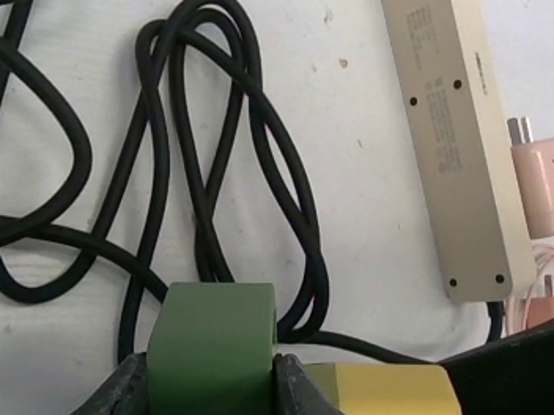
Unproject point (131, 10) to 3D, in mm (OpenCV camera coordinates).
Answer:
(-67, -90, 286)

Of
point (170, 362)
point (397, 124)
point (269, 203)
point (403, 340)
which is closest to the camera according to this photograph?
point (170, 362)

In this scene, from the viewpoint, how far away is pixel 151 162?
0.911 feet

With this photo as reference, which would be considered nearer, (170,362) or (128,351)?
(170,362)

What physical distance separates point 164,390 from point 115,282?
0.14 metres

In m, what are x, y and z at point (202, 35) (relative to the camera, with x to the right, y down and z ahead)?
(-0.035, -0.079, 0.288)

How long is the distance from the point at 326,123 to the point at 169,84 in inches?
3.82

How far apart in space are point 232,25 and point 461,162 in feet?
0.51

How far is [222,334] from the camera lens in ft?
0.45

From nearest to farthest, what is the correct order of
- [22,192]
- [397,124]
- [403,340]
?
[22,192] → [403,340] → [397,124]

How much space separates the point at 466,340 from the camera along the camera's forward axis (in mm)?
388

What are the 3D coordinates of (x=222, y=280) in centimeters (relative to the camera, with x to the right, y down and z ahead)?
(-2.5, 3.3, 27.5)

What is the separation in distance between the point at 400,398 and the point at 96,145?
171mm

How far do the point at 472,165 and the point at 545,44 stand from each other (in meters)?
0.20

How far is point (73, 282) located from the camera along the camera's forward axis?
241 mm

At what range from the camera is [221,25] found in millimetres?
299

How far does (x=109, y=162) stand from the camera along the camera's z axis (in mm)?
266

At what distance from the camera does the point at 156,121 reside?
0.869ft

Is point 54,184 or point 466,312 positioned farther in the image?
point 466,312

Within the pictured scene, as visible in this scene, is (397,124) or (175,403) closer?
(175,403)

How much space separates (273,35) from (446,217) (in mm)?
149

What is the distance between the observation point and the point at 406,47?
381 millimetres

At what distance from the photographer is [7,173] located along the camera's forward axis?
0.784ft
